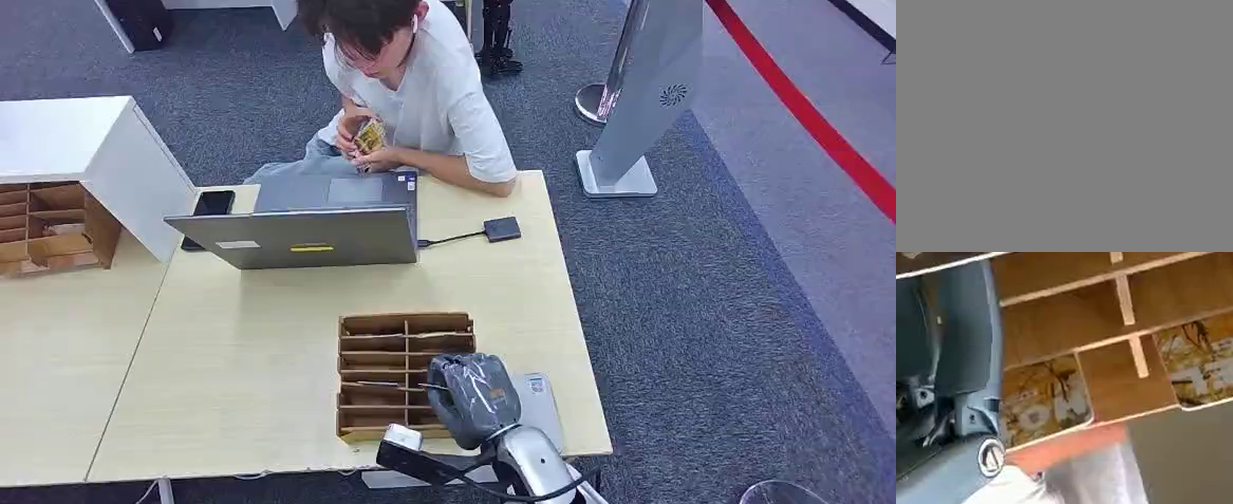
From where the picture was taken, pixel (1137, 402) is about 0.199 metres away.
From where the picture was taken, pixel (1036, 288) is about 0.162 metres away.
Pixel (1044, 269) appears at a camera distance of 0.165 metres.
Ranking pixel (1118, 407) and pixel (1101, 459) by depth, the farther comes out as pixel (1101, 459).
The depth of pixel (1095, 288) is 0.189 metres.
